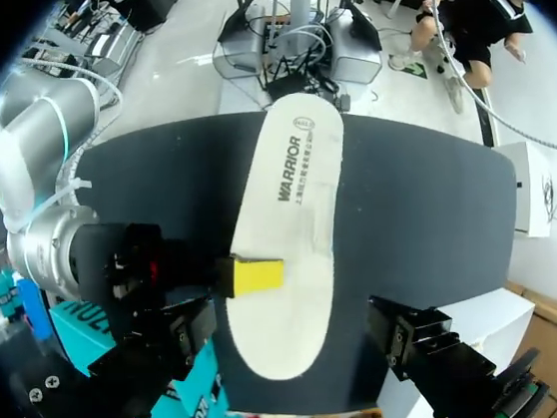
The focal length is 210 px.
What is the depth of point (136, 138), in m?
0.308
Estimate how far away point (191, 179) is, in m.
0.320
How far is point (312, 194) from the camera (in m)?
0.156
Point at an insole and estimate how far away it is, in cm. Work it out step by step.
Pixel: (286, 213)
Endpoints: (235, 232), (331, 240)
Size in the image = sqrt((331 - 235)^2 + (240 - 232)^2) = 96 px
True size ≈ 7.1 cm
Depth = focal length * true size / size in the image = 210 * 7.1 / 96 = 15.5 cm
